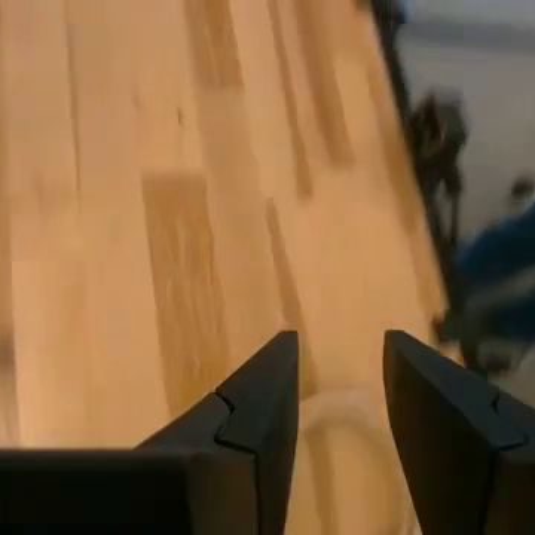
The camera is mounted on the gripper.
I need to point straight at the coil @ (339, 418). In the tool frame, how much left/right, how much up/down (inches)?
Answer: right by 0.7 inches, down by 6.5 inches
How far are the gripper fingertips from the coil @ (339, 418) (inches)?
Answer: 10.2 inches
